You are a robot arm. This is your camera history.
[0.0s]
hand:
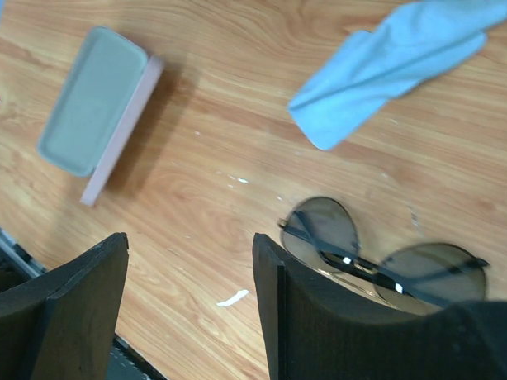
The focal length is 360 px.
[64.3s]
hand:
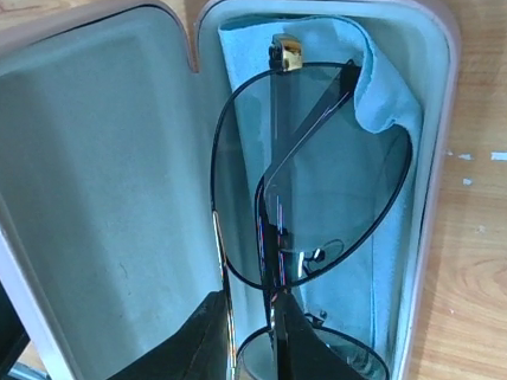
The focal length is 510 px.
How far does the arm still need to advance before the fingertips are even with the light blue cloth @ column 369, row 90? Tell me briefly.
Estimated 2.9 cm.
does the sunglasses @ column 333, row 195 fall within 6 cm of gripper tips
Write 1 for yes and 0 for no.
1
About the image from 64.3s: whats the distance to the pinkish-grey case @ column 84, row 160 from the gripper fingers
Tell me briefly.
Estimated at 6.2 cm.
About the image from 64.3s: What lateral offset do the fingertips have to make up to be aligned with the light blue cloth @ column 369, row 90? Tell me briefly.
3.0 cm right or so.
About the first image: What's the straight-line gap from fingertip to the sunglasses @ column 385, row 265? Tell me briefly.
I'd put it at 17.7 cm.
